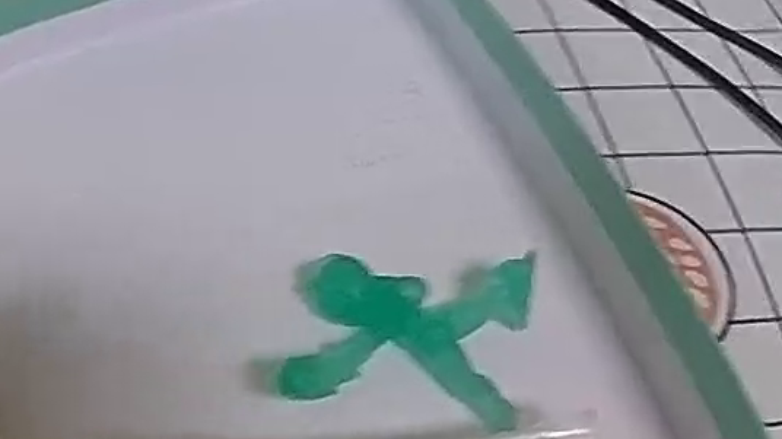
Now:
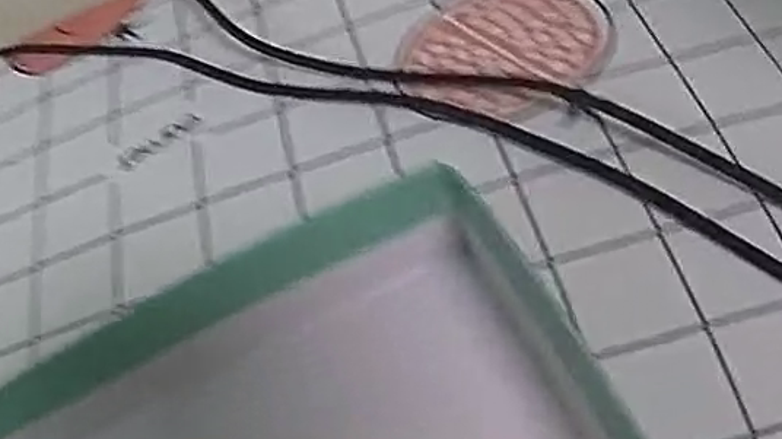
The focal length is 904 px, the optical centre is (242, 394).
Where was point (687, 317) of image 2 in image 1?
[544, 24]
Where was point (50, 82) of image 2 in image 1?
out of view
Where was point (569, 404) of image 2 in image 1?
[454, 42]
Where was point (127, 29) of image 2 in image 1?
out of view
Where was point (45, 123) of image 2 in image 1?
out of view
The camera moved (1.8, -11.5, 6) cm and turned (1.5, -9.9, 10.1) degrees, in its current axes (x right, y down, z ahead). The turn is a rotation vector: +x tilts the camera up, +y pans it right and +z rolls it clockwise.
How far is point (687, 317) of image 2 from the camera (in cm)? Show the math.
In image 1: (544, 24)
Lens distortion: too large to triangulate
Depth by eye ≈ 18.9 cm
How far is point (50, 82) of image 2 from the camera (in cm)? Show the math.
In image 1: out of view, so can't triangulate
Depth by eye ≈ 33.2 cm
